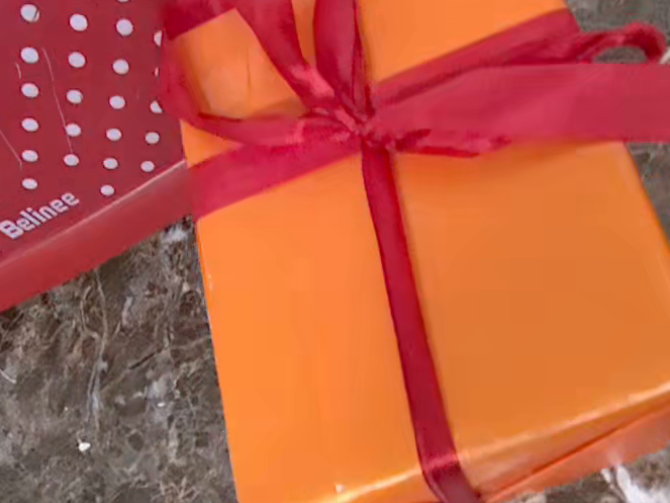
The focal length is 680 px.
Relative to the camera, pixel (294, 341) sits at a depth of 21.1 centimeters.
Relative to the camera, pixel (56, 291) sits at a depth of 40.6 centimeters.
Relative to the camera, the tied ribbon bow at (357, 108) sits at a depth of 22.3 centimeters.
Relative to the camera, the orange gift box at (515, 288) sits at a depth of 18.9 centimeters.
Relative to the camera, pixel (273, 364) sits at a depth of 21.1 centimeters.
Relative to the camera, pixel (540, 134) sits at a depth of 19.6 centimeters.
